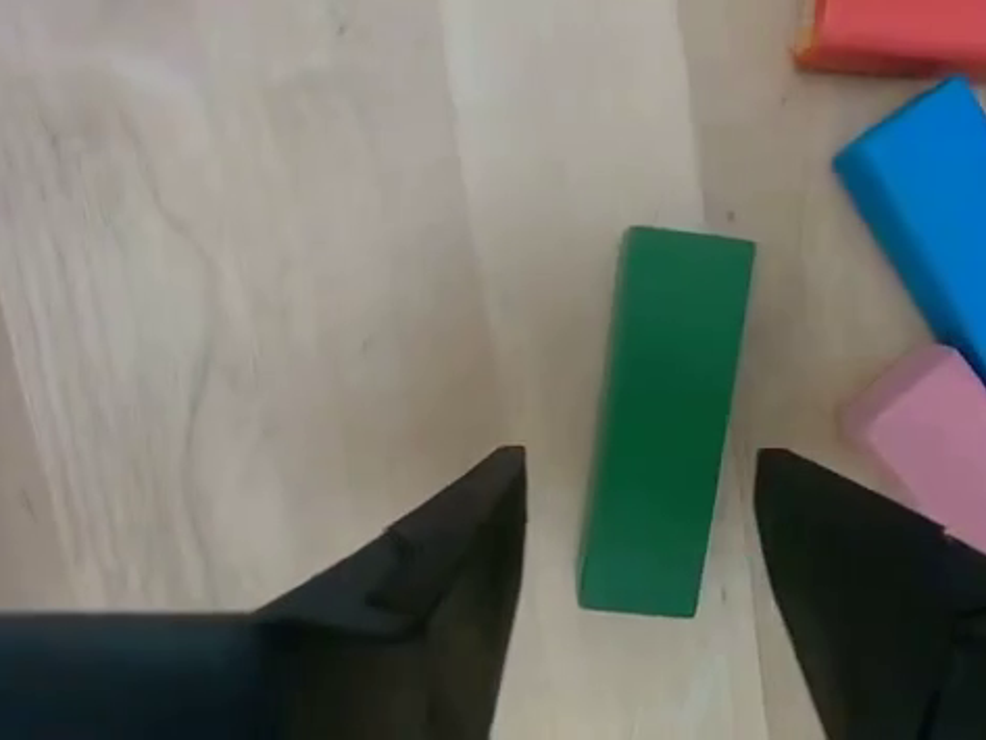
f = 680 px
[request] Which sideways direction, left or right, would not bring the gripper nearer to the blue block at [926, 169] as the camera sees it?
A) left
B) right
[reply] A
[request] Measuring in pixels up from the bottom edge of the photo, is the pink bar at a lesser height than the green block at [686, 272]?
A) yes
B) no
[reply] A
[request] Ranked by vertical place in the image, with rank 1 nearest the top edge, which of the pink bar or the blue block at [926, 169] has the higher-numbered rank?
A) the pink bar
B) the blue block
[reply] A
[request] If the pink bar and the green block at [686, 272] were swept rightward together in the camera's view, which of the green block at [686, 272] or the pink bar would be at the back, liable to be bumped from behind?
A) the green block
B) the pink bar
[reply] A
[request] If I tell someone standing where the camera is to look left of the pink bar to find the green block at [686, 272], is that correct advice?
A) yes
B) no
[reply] A
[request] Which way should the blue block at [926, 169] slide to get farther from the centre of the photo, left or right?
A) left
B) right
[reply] B
